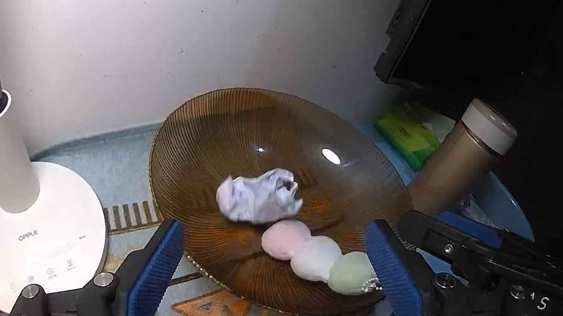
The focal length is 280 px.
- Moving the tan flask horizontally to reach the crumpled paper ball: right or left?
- left
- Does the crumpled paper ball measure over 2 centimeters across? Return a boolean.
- true
